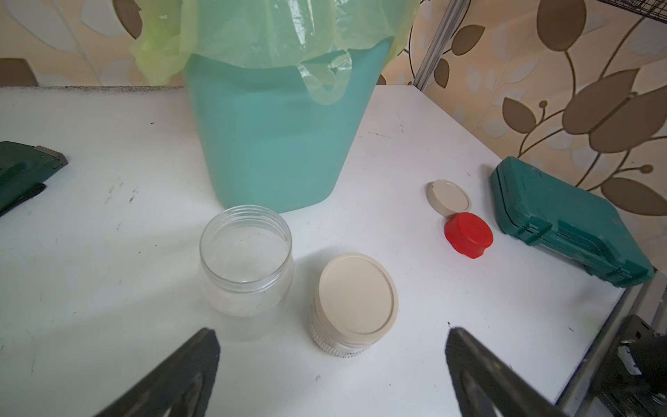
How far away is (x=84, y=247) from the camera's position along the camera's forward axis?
9.92 inches

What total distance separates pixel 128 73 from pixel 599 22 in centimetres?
94.9

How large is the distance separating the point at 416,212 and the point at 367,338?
26.8 centimetres

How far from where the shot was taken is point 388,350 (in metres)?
0.263

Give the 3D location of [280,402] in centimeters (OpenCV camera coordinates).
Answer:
(-4.8, 16.8, 21.4)

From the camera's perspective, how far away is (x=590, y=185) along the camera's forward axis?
1.777 ft

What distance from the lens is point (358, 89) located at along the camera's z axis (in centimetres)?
22.9

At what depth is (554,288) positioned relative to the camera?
1.254ft

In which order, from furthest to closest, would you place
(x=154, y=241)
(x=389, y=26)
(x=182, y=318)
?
(x=154, y=241), (x=182, y=318), (x=389, y=26)

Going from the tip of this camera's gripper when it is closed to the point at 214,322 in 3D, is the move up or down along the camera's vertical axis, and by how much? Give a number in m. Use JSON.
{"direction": "down", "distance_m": 0.060}

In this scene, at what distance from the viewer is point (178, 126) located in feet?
1.311

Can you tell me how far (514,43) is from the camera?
0.603 meters

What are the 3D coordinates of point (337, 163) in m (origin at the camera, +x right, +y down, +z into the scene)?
(0.006, -0.056, 0.309)

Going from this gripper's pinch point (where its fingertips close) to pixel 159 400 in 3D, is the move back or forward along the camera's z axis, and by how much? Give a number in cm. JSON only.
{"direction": "back", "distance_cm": 3.2}

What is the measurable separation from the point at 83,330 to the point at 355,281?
0.828 ft

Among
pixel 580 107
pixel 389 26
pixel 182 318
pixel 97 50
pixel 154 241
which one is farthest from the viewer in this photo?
pixel 580 107

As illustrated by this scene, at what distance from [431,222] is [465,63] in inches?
23.17

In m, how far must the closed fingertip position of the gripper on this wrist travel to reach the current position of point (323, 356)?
0.177

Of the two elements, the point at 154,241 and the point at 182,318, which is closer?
the point at 182,318

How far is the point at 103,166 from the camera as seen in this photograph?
1.043 ft

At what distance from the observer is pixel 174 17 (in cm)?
15.1

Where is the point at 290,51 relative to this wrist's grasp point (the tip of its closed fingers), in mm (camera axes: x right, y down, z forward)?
(-28, -146, 56)

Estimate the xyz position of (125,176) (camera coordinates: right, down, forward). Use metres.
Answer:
(-0.283, -0.041, 0.317)

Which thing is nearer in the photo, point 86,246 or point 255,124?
point 255,124

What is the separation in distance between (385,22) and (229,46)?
11.9cm

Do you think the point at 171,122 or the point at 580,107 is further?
the point at 580,107

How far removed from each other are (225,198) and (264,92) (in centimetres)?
15.2
